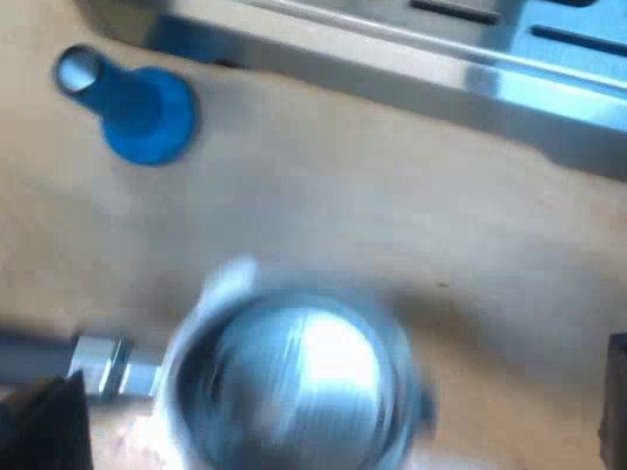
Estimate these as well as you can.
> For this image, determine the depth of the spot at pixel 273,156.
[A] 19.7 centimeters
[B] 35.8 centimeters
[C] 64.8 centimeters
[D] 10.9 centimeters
[B]
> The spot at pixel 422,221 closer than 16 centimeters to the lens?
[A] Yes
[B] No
[B]
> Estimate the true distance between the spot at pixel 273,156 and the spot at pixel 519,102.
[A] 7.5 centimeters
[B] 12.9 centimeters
[B]
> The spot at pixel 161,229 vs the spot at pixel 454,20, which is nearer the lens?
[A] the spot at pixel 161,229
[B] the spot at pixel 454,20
[B]
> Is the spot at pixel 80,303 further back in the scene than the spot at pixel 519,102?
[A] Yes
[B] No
[A]
